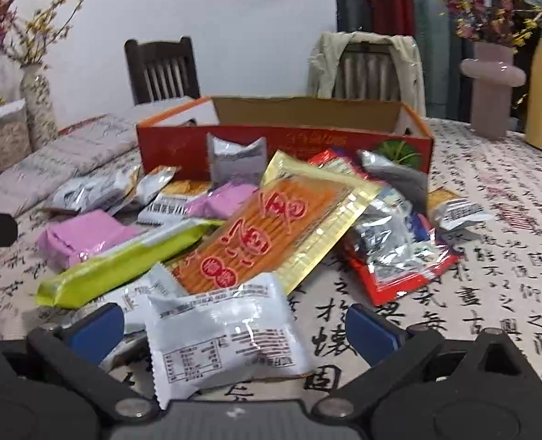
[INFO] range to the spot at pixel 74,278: 18.5 cm.
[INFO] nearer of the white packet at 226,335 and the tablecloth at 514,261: The white packet.
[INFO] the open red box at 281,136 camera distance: 33.9 cm.
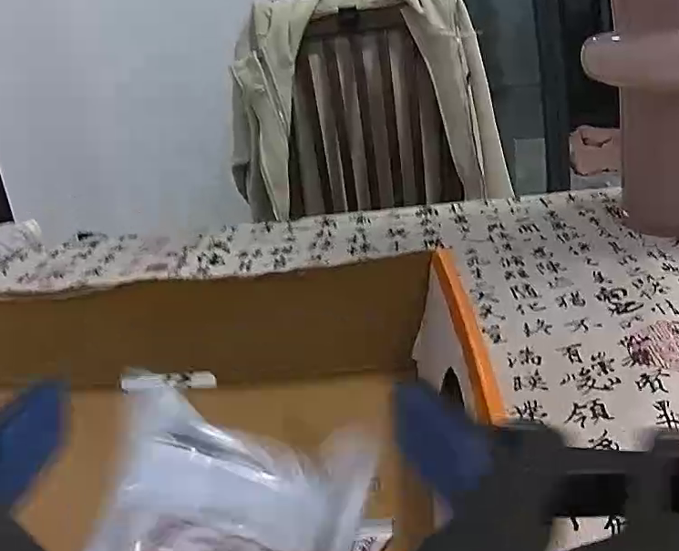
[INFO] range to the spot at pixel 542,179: 218.6 cm.
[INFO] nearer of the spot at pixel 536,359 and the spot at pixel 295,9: The spot at pixel 536,359.
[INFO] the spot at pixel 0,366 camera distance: 39.6 cm.
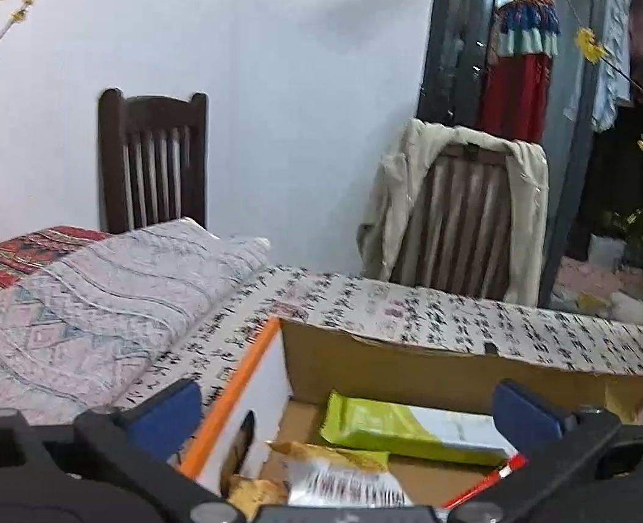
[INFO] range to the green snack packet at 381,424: 30.2 cm.
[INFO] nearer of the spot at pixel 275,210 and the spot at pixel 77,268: The spot at pixel 77,268.
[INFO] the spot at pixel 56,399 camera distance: 27.5 cm.
